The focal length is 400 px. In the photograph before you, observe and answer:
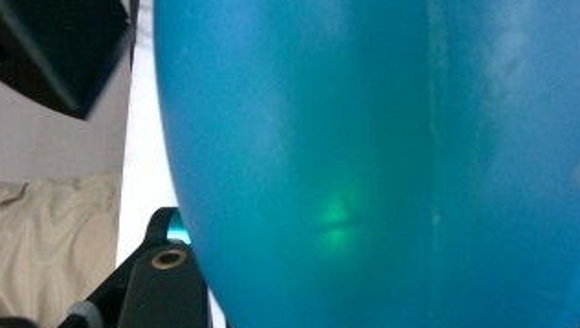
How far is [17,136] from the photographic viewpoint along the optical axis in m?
1.06

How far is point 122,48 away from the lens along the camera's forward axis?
0.07 meters

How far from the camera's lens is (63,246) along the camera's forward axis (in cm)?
39.0

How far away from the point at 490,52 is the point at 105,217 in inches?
16.62

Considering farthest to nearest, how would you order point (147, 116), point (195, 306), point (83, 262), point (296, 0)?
point (83, 262) > point (147, 116) > point (195, 306) > point (296, 0)

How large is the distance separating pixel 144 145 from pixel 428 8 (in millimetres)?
287

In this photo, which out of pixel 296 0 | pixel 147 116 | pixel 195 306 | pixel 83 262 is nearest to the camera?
pixel 296 0

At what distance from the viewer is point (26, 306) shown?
392mm

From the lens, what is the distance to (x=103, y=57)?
6.5 cm

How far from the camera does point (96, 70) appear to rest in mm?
63

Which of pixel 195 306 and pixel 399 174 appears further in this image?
pixel 195 306

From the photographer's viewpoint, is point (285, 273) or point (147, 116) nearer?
point (285, 273)

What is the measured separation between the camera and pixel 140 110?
1.025ft

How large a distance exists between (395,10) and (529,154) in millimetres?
22

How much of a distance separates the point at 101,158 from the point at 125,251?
823mm

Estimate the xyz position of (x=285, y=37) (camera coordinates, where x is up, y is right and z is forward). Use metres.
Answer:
(0.014, 0.000, 0.043)

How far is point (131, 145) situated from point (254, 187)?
0.909 ft

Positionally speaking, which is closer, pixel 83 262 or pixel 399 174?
pixel 399 174

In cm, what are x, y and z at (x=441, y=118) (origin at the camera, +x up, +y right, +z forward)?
(0.5, 1.6, 4.1)

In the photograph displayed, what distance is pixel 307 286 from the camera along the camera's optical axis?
1.99 inches

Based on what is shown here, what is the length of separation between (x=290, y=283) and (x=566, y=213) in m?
0.03

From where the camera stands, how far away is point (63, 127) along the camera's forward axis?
1057mm

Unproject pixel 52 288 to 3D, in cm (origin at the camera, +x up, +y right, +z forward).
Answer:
(-11.7, -22.2, 39.1)
